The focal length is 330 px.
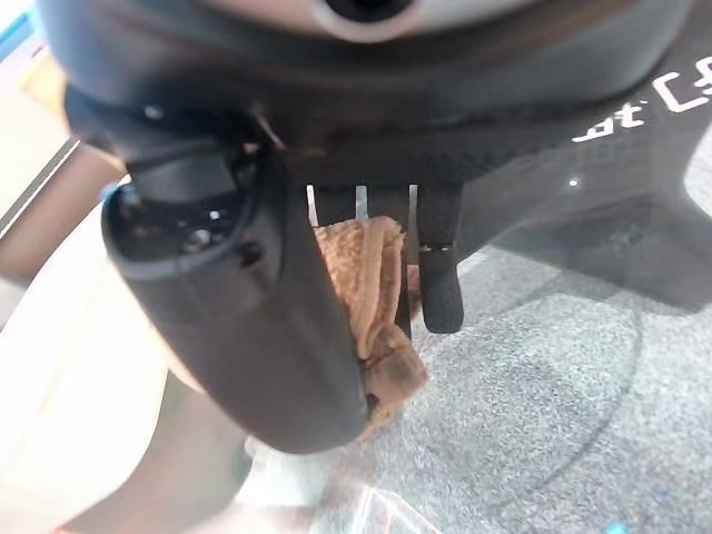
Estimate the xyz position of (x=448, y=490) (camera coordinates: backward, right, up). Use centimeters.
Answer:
(-42.7, 11.7, -27.0)

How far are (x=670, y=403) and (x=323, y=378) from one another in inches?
17.69

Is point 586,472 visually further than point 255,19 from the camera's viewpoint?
Yes

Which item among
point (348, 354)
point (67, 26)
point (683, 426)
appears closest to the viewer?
point (67, 26)

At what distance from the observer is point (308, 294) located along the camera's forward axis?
0.079 metres

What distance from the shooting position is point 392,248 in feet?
0.339

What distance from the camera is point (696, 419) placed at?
0.339 meters

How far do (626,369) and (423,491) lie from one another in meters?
0.290

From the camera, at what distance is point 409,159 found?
67 millimetres

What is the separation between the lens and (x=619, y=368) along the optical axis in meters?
0.394

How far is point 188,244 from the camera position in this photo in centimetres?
6.5

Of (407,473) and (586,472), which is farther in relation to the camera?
(407,473)

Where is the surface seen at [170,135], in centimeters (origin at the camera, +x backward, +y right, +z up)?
(-5.8, -3.2, 2.5)

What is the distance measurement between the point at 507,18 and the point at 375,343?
0.083 m

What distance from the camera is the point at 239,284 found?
68 millimetres

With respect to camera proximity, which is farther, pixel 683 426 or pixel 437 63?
pixel 683 426

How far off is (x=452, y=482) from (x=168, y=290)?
47.3 cm

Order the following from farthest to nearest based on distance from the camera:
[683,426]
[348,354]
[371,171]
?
[683,426] → [348,354] → [371,171]

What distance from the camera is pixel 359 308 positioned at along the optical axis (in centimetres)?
9.7

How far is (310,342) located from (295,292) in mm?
15

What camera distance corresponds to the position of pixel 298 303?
0.077m

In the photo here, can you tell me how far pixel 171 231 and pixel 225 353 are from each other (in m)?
0.029

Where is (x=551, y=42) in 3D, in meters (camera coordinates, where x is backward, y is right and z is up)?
(-0.045, 0.026, 0.031)
